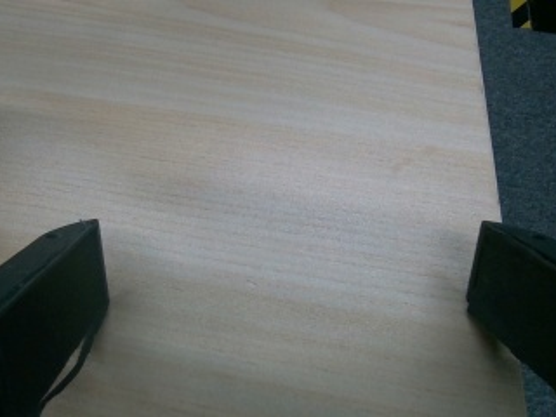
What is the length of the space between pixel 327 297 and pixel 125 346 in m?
0.05

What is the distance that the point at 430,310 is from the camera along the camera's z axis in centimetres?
10.0

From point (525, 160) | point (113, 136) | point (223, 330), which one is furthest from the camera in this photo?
point (525, 160)

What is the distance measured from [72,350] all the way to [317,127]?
94mm

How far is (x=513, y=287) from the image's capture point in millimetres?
76

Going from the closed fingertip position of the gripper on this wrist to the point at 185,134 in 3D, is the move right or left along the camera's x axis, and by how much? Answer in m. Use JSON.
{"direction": "left", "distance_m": 0.032}

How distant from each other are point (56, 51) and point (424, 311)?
153 millimetres

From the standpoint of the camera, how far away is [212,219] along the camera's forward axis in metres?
0.11

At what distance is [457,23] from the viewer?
153mm

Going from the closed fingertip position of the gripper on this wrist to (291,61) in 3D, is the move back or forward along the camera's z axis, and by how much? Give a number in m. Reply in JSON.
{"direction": "forward", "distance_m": 0.027}

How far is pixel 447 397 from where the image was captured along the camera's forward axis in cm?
9.1

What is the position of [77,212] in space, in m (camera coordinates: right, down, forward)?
(-0.059, 0.001, 0.107)

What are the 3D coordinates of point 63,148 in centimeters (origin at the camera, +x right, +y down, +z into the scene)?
(-6.9, -1.9, 11.7)

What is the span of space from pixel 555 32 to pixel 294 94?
54.27 inches

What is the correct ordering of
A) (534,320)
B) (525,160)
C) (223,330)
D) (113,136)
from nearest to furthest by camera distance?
(534,320) → (223,330) → (113,136) → (525,160)

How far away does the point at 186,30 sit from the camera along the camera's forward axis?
144 millimetres

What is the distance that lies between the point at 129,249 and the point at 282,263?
43 mm

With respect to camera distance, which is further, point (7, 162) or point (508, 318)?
point (7, 162)

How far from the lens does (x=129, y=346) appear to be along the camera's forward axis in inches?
3.60

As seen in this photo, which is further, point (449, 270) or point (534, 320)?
point (449, 270)

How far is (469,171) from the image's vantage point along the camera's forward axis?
0.397ft

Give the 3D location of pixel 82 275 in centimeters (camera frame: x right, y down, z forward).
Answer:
(-3.8, 1.3, 7.2)

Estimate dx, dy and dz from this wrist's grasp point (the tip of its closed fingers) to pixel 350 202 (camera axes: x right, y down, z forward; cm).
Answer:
(2.0, -0.8, 0.1)

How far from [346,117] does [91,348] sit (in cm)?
10.2

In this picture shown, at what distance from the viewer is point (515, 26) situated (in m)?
1.16

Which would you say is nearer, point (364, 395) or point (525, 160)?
point (364, 395)

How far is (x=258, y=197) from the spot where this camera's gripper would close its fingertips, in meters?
0.01
